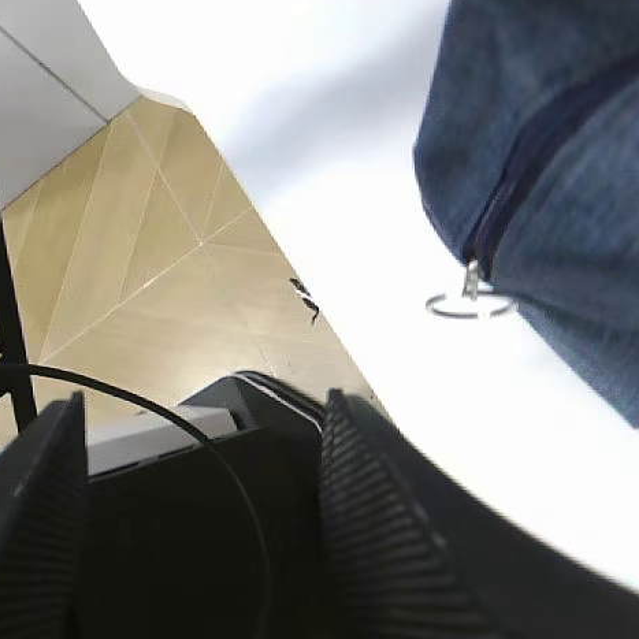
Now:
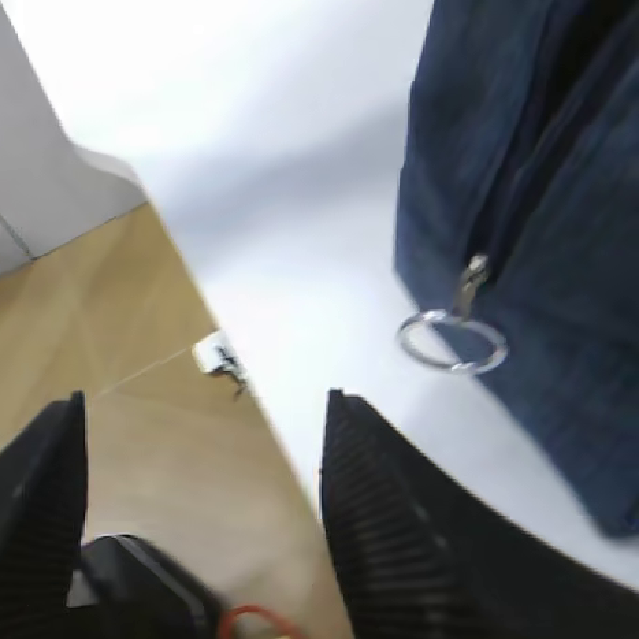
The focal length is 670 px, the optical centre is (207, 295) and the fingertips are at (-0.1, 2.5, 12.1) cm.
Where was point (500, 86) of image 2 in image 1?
[479, 159]
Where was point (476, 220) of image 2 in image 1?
[468, 239]
